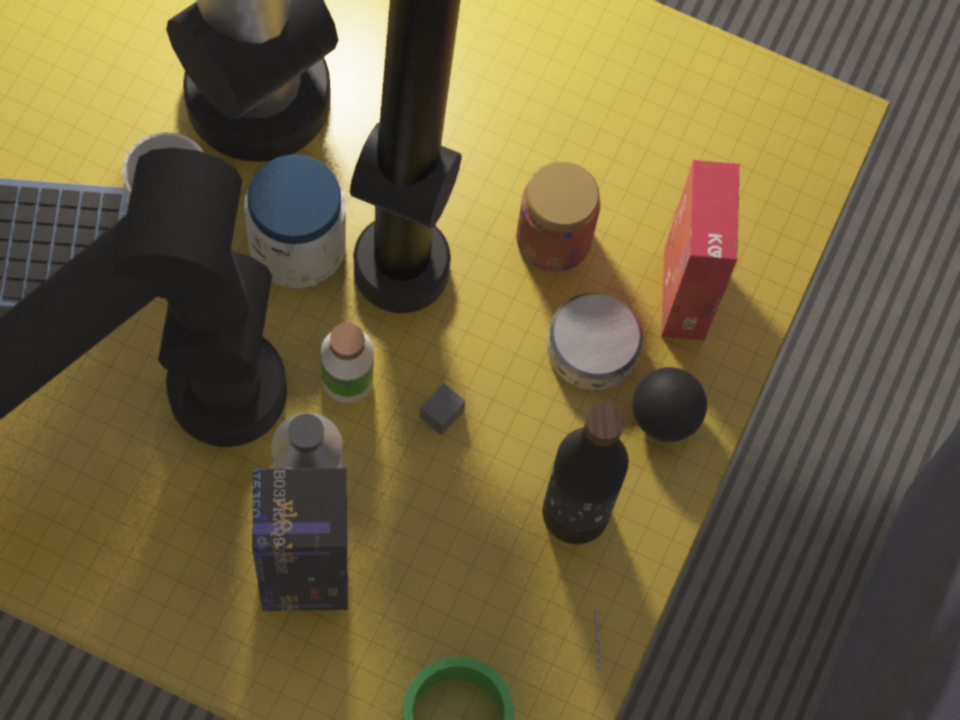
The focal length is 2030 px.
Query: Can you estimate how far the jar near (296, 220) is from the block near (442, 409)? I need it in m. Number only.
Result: 0.21
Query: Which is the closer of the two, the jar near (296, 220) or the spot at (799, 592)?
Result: jar near (296, 220)
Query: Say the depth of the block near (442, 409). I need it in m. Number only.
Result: 1.80
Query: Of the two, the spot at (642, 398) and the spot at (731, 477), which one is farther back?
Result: spot at (731, 477)
